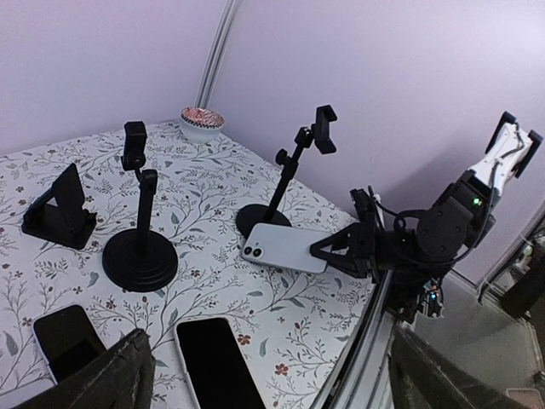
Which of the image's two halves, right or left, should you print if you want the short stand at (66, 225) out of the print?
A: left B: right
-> B: right
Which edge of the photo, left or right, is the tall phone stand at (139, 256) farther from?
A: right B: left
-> A: right
